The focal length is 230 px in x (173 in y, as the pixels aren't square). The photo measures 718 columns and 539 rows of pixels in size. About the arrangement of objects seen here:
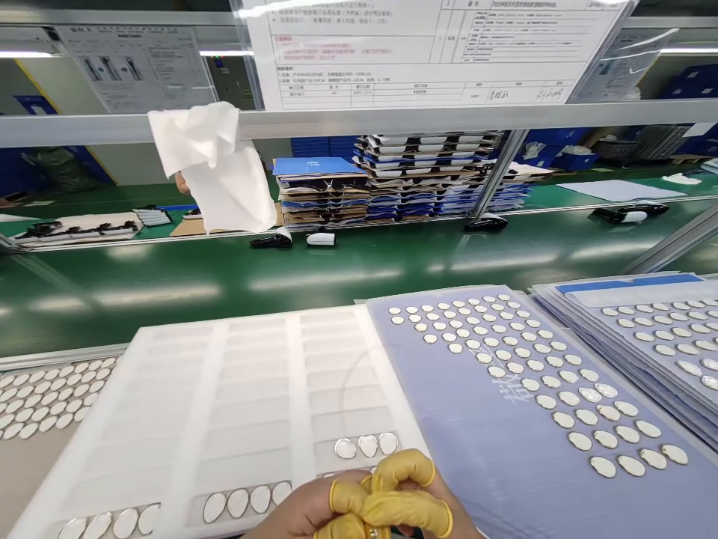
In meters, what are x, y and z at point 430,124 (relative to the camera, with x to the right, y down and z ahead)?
(0.254, -0.689, 0.869)

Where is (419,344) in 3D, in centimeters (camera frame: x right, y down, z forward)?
(12.4, 20.6, 50.6)

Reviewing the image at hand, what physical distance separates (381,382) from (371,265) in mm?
1134

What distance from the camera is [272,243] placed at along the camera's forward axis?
90.4 cm

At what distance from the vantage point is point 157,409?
0.335 m

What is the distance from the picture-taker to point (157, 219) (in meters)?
1.021

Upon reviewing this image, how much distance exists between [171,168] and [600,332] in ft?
2.735

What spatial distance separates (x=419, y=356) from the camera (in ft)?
1.579

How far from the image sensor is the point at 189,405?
34.6 cm

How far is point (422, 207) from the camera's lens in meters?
1.136

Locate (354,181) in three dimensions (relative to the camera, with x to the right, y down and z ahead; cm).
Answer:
(-2.2, -49.1, 98.6)

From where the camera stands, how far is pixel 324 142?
3.369m

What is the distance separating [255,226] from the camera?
269 mm

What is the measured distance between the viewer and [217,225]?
0.873ft
